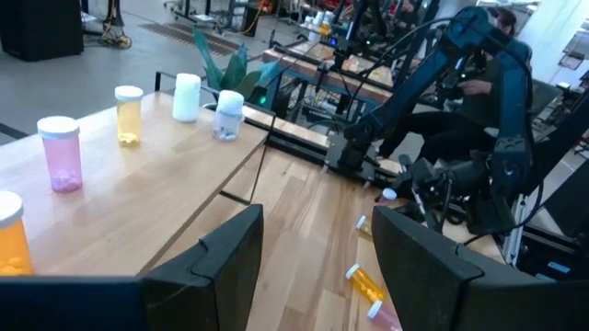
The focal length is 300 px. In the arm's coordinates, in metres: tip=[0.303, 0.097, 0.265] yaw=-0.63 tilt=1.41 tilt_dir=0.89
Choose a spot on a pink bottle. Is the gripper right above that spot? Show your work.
Pink bottle: pixel (58, 128)
Spot straight below the gripper: below the picture
Offset right in the picture ≈ -0.185 m
Offset up in the picture ≈ 0.131 m
Picture right, in the arm's axes = (cos(yaw), sin(yaw)) = (cos(-0.63), sin(-0.63)) = (0.808, -0.589)
Picture up, in the arm's axes = (-sin(yaw), cos(yaw)) = (0.589, 0.808)
Move = offset right · picture right + offset up · picture up = -0.185 · (0.808, -0.589) + 0.131 · (0.589, 0.808) = (-0.072, 0.215) m
Target = tip + move = (0.303, 0.097) + (-0.072, 0.215) = (0.231, 0.312) m
Distance to move = √((-0.072)² + 0.215²) = 0.227 m
Lined up (within 0.02 m)? 0.227 ≥ 0.02, so no
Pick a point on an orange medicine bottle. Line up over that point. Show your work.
Orange medicine bottle: pixel (363, 283)
Spot straight below the gripper: below the picture
Offset right in the picture ≈ 0.165 m
Offset up in the picture ≈ 0.215 m
Picture right, in the arm's axes = (cos(yaw), sin(yaw)) = (cos(-0.63), sin(-0.63)) = (0.808, -0.589)
Picture up, in the arm's axes = (-sin(yaw), cos(yaw)) = (0.589, 0.808)
Move = offset right · picture right + offset up · picture up = 0.165 · (0.808, -0.589) + 0.215 · (0.589, 0.808) = (0.260, 0.077) m
Target = tip + move = (0.303, 0.097) + (0.260, 0.077) = (0.563, 0.174) m
Distance to move = √(0.260² + 0.077²) = 0.271 m
Lined up before the move (within 0.02 m)? 0.271 ≥ 0.02, so no
